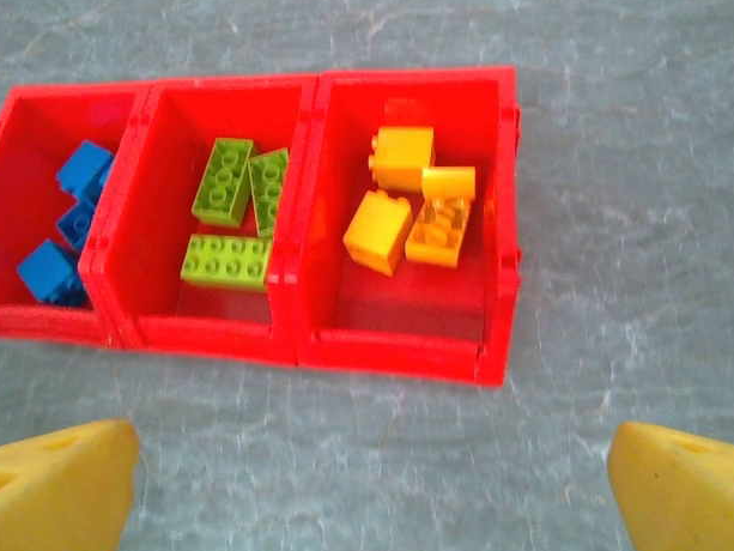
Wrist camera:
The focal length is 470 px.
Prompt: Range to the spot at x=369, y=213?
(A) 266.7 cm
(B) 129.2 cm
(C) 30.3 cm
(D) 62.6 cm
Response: C

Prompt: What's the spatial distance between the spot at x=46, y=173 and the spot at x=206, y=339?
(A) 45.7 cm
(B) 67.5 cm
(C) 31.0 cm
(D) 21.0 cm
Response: D

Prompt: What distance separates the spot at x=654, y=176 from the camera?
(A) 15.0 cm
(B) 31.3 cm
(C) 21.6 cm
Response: B

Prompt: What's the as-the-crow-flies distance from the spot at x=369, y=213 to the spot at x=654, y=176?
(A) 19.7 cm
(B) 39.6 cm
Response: A

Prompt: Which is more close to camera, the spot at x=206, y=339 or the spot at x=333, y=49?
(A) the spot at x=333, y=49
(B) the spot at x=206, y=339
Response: B

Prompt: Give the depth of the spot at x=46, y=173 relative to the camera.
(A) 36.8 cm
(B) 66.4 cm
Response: A

